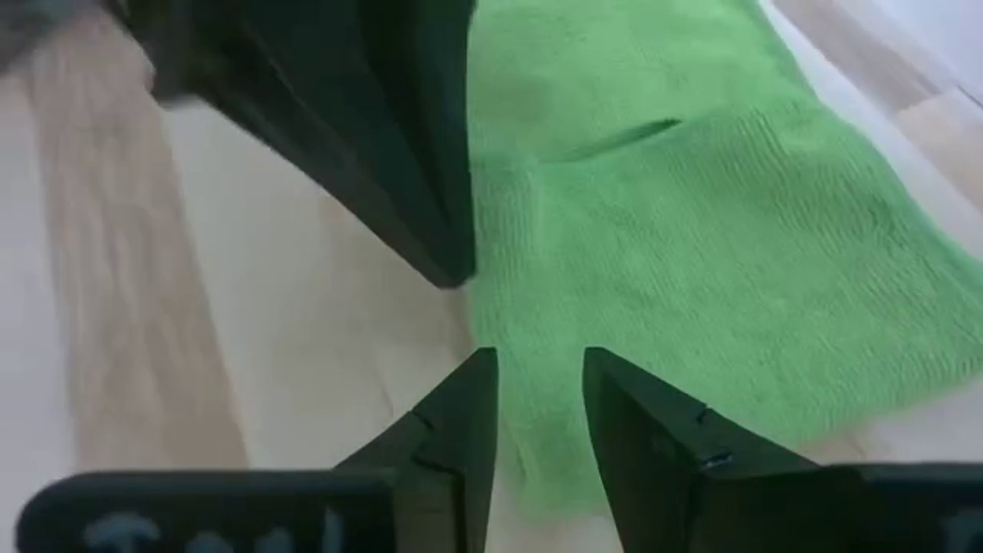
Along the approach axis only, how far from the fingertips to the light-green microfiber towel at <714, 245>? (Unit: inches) about 2.3 inches
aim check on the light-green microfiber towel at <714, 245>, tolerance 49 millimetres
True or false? false
